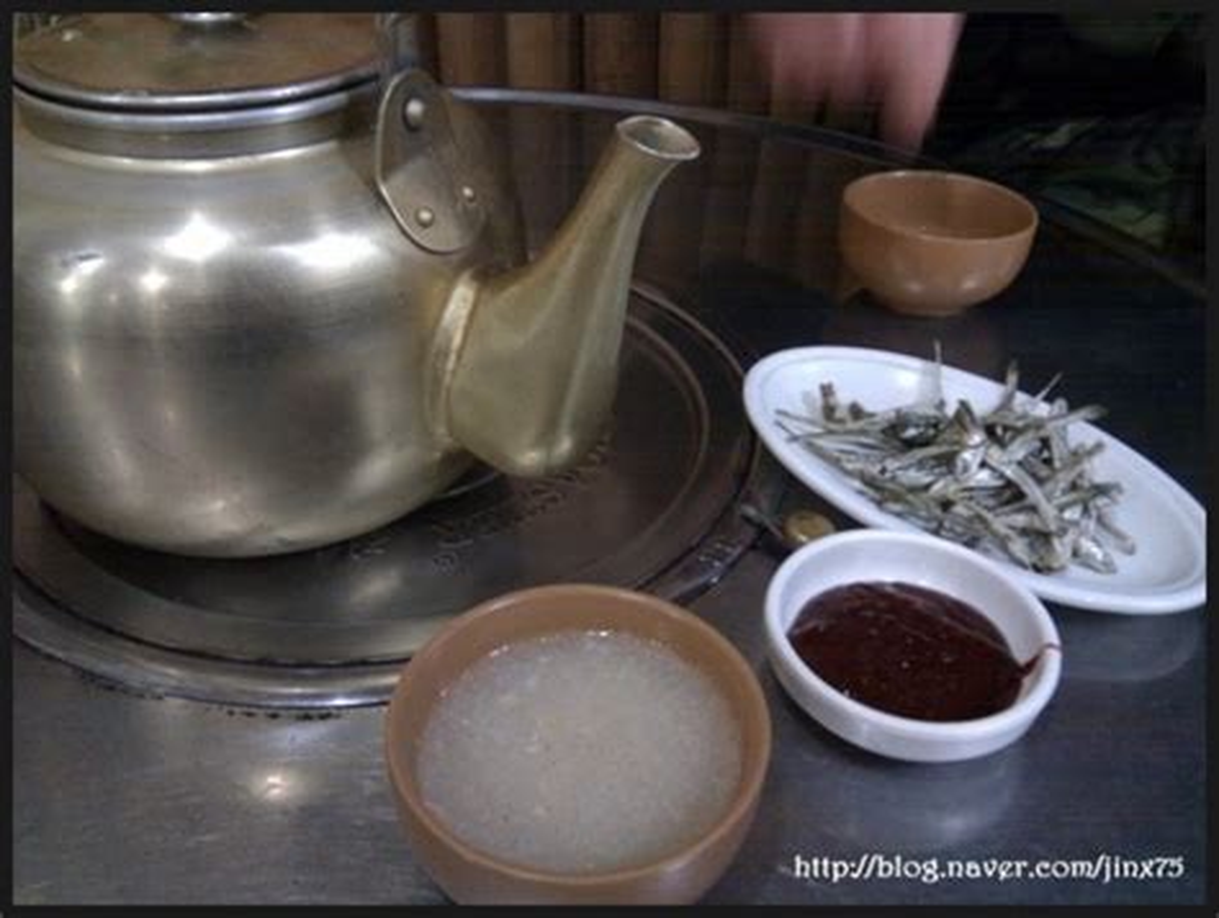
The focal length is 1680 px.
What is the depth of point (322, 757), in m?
0.557
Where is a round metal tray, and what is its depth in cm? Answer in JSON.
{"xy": [420, 554], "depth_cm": 64.7}
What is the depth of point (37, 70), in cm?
57.2
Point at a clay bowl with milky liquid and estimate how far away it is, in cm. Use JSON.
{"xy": [546, 621], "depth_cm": 55.5}
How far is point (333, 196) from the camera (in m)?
0.568
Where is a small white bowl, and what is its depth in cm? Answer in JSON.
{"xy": [927, 574], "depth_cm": 61.2}
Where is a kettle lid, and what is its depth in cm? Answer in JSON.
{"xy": [196, 57], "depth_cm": 57.8}
